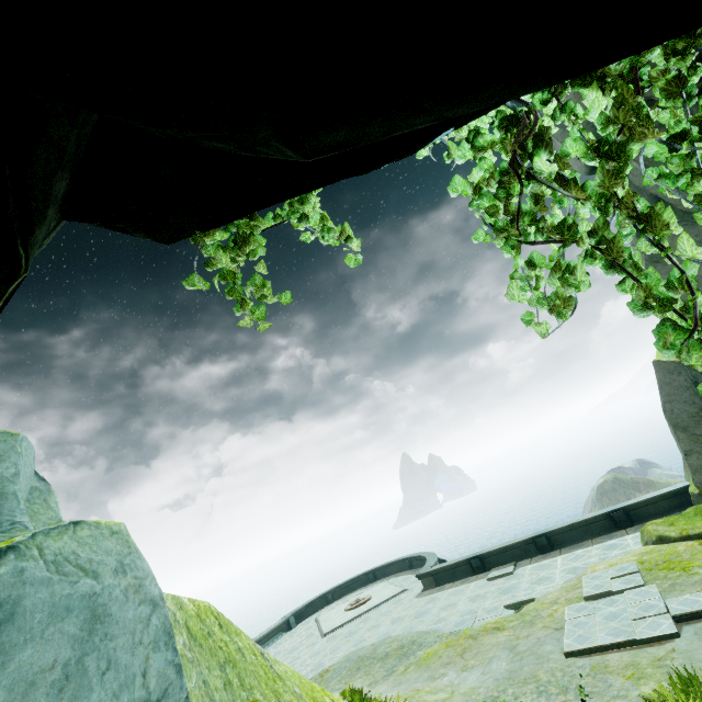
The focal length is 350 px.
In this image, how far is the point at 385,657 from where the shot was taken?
1261 cm

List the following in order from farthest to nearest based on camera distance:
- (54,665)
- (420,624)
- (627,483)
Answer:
1. (627,483)
2. (420,624)
3. (54,665)

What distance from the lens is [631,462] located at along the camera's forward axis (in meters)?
60.8

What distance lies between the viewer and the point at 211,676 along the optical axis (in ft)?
14.1

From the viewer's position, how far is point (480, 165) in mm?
2777

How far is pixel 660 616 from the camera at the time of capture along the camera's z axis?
7953 mm

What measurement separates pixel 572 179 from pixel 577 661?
10486 millimetres

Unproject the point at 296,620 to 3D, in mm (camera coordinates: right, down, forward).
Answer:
(-4046, 20067, 26156)

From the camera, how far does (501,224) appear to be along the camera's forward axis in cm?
263

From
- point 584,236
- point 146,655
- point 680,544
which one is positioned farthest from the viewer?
point 680,544

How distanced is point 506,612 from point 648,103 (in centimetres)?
1855

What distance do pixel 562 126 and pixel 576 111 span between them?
58.9 ft

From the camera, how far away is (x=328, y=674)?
14.0 meters

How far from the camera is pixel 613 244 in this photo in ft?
7.65

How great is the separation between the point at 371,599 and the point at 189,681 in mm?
23179

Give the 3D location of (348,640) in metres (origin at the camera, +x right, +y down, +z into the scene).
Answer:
(-0.14, 14.80, 17.97)

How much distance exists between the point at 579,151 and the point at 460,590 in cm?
2078

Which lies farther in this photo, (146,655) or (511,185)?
(511,185)

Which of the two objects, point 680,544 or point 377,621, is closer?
point 680,544

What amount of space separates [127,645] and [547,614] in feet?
41.8

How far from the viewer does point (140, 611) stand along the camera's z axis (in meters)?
2.14

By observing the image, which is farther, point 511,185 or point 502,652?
point 502,652

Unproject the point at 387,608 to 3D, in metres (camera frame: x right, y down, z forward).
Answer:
(2.12, 14.82, 20.22)
